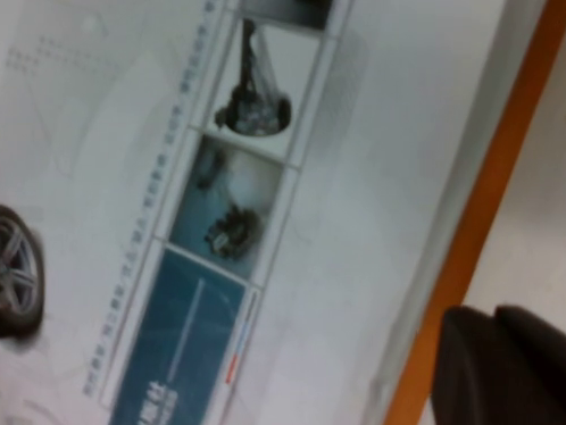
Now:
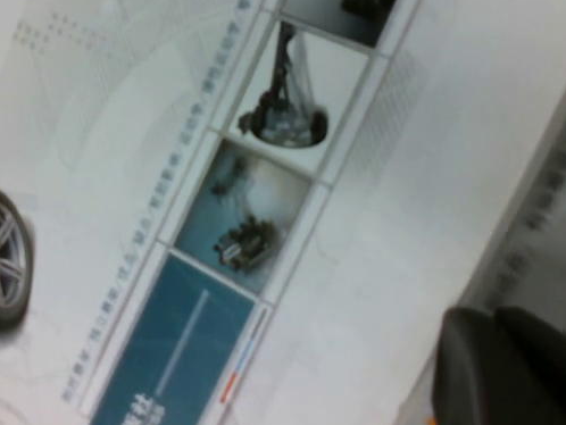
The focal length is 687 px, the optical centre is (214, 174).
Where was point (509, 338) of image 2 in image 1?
on the gripper
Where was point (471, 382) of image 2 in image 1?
on the gripper
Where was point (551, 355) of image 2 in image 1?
on the gripper
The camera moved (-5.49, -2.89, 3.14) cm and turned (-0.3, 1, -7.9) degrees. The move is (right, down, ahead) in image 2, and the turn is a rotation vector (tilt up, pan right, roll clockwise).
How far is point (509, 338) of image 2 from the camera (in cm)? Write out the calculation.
In image 1: it moves with the camera, so can't triangulate
Estimated depth ≈ 10.1 cm
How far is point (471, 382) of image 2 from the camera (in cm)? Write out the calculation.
In image 1: it moves with the camera, so can't triangulate
Estimated depth ≈ 9.5 cm
